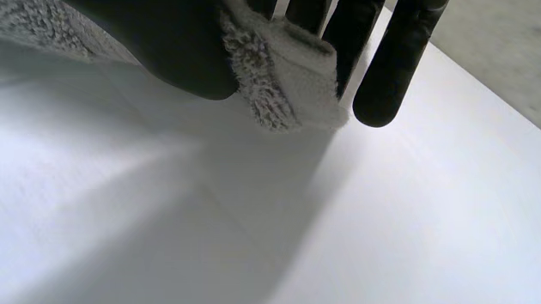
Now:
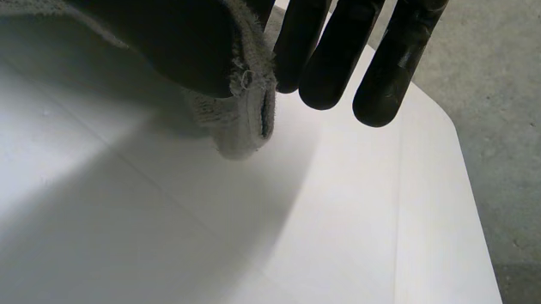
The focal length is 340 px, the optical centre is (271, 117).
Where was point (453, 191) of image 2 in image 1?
out of view
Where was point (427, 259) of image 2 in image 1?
out of view
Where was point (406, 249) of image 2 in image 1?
out of view
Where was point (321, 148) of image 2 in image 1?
[464, 242]
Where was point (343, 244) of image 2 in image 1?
out of view
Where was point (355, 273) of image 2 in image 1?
out of view
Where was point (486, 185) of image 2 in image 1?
out of view
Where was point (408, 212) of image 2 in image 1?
out of view
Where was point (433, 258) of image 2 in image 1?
out of view
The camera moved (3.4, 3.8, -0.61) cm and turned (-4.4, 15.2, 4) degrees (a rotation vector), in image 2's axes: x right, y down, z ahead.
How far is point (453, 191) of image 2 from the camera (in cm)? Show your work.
In image 1: out of view, so can't triangulate
Depth ≈ 39.9 cm
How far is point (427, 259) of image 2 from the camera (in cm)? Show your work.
In image 1: out of view, so can't triangulate
Depth ≈ 27.4 cm
